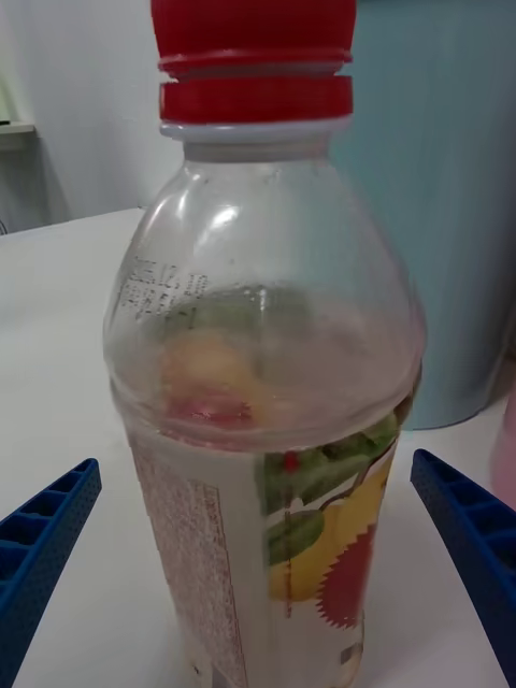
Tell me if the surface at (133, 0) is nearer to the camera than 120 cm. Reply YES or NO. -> YES
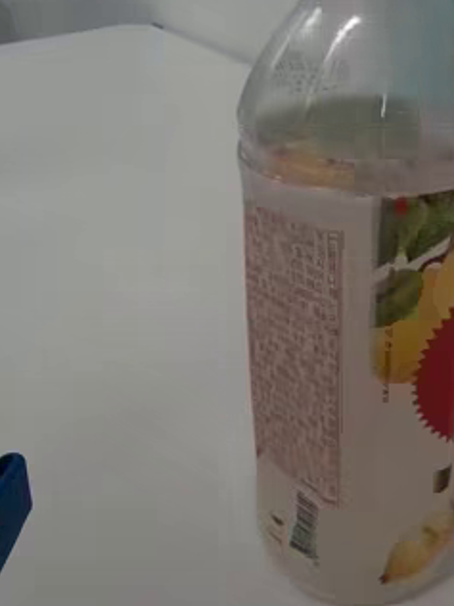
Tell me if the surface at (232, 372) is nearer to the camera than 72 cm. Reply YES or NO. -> YES
